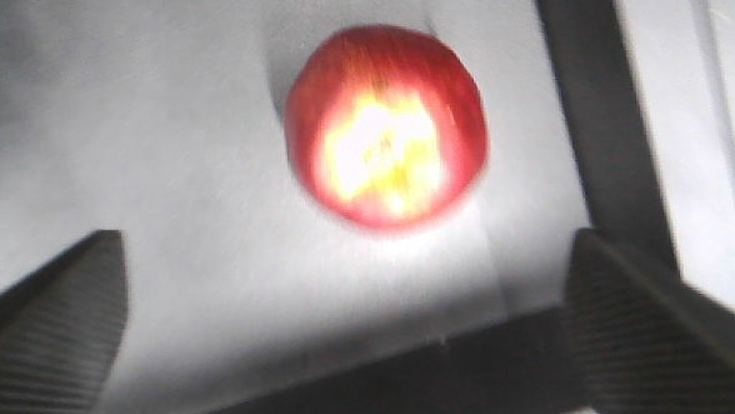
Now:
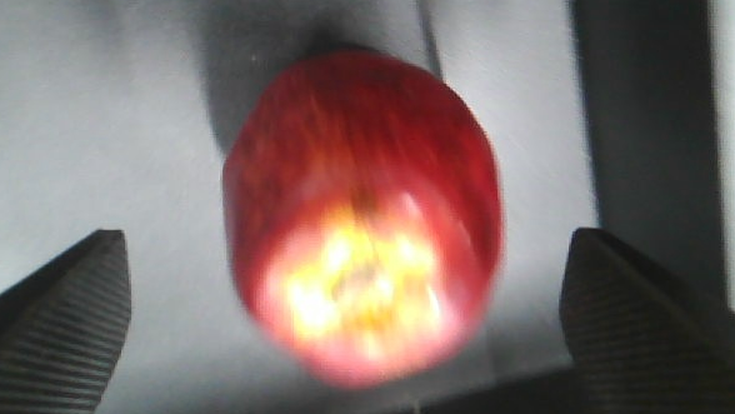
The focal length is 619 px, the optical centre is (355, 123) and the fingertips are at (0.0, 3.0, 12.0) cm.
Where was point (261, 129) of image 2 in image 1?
[312, 66]
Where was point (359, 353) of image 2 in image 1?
[384, 208]
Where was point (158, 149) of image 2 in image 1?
[232, 118]
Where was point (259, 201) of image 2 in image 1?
[313, 101]
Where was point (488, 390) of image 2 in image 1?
[501, 324]
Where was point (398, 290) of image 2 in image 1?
[407, 154]
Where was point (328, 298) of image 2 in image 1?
[360, 161]
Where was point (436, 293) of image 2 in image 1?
[435, 155]
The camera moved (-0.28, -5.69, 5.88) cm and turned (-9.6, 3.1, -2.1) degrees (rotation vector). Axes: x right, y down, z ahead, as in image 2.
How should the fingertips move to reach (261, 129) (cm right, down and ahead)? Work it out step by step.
In image 1: (312, 66)
Lens distortion: small
With the camera's turn undone = (312, 66) rotated by (9.6, -3.1, 2.1) degrees = (280, -44)
Disparity in y = -44 - 129 = -173 px
Pixels from centre = -44 - 123 = -167 px
Depth = (focal length * move down - pixels from centre * move ahead) / disparity = (619 * (-5.69) - (-167) * 5.88) / (-173) = (-3522.11 - (-981.96)) / (-173) = -2540.15 / (-173) = 14.7 cm
Right of the camera = (x - centre x) * depth / focal length = (261 - 355) * 14.7 / 619 = -2.2 cm
Down from the camera = (y - centre y) * depth / focal length = (129 - 123) * 14.7 / 619 = 0.1 cm
From the fingertips = (right, down, depth) - fingertips = (-2.2, 0.1, 14.7) - (0.0, 3.0, 12.0) = (-2.2, -2.9, 2.7) cm
Between the fingers? no
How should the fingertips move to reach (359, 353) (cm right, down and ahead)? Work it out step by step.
In image 1: (384, 208)
Lens distortion: small
With the camera's turn undone = (384, 208) rotated by (9.6, -3.1, 2.1) degrees = (349, 104)
Disparity in y = 104 - 353 = -249 px
Pixels from centre = 104 - 123 = -19 px
Depth = (focal length * move down - pixels from centre * move ahead) / disparity = (619 * (-5.69) - (-19) * 5.88) / (-249) = (-3522.11 - (-111.72)) / (-249) = -3410.39 / (-249) = 13.7 cm
Right of the camera = (x - centre x) * depth / focal length = (359 - 355) * 13.7 / 619 = 0.1 cm
Down from the camera = (y - centre y) * depth / focal length = (353 - 123) * 13.7 / 619 = 5.1 cm
From the fingertips = (right, down, depth) - fingertips = (0.1, 5.1, 13.7) - (0.0, 3.0, 12.0) = (0.1, 2.1, 1.7) cm
Between the fingers? no
